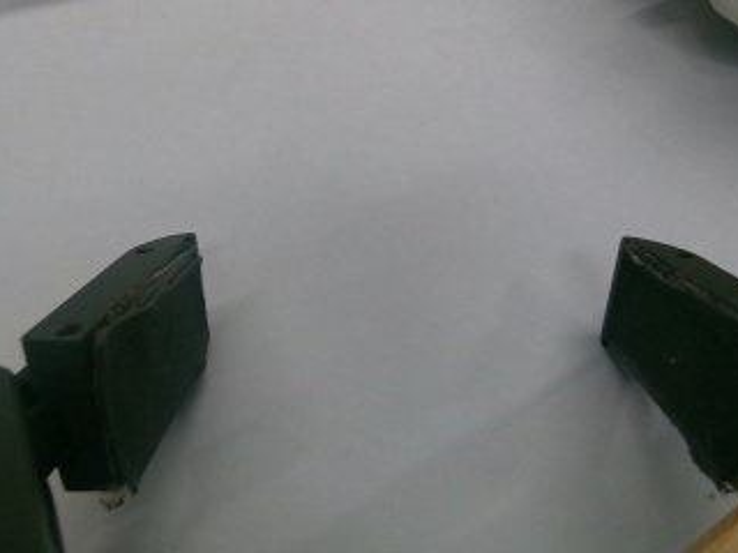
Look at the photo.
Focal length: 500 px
Check whether the distance from the camera to the surface at (478, 118) is below 22 centimetres. Yes or no?
=> yes
Determine whether the surface at (679, 171) or the surface at (453, 452) is closer to the camera.
=> the surface at (453, 452)
How far is it from the surface at (478, 118) over to the surface at (679, 171)? Report lengths in cm.
=> 5.6 centimetres
